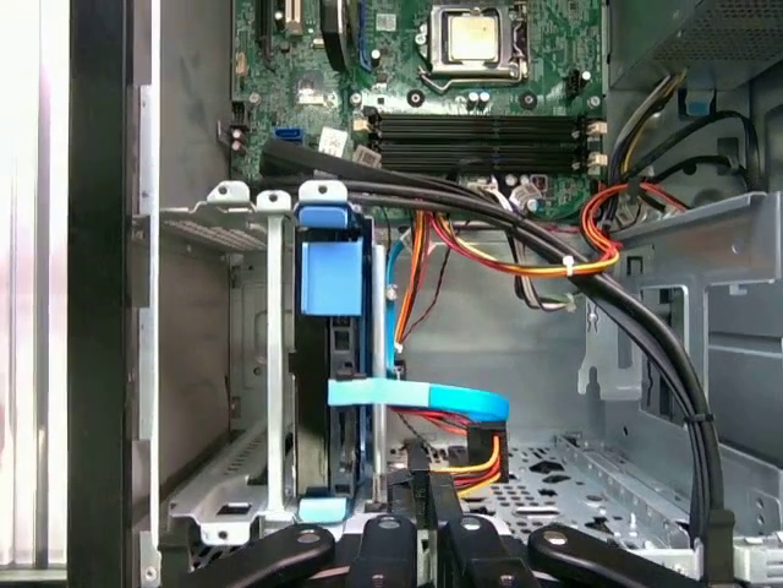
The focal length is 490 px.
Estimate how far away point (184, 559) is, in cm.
16.3
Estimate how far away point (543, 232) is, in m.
0.251
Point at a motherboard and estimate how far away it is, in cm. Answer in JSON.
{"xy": [482, 92], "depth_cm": 31.9}
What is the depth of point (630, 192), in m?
0.280
